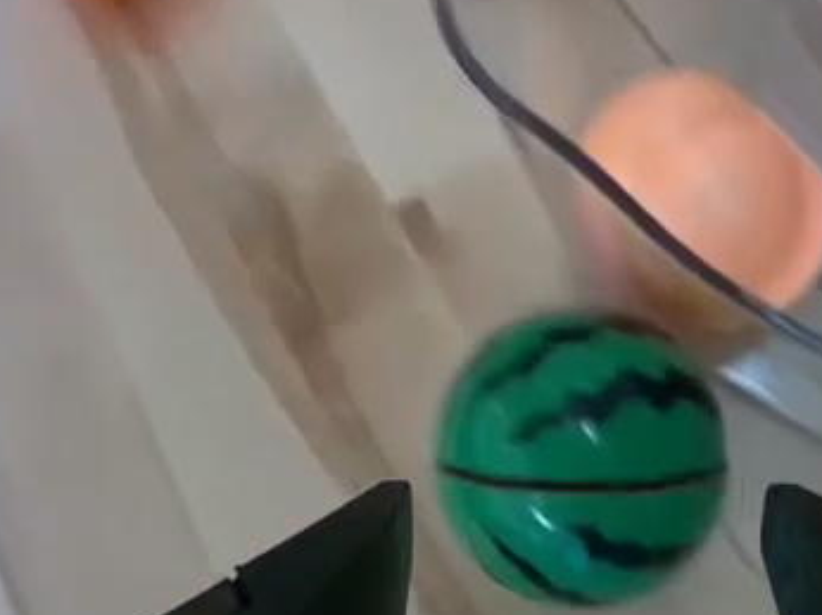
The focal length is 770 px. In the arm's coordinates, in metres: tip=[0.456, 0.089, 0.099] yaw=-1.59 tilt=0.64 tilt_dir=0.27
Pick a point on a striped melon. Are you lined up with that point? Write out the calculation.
Striped melon: pixel (583, 454)
Where the gripper would land if lowered straight down: (611, 528)
Gap right in the picture ≈ -0.004 m
Gap up in the picture ≈ 0.013 m
Picture right, in the arm's axes = (cos(yaw), sin(yaw)) = (cos(-1.59), sin(-1.59)) = (-0.019, -1.000)
Picture up, in the arm's axes = (-sin(yaw), cos(yaw)) = (1.000, -0.019)
Move = gap right × picture right + gap up × picture up = -0.004 × (-0.019, -1.000) + 0.013 × (1.000, -0.019) = (0.013, 0.004) m
Target = tip + move = (0.456, 0.089) + (0.013, 0.004) = (0.469, 0.093) m
Distance to move = √(0.013² + 0.004²) = 0.014 m
Lined up (within 0.02 m)? 0.014 < 0.02, so yes
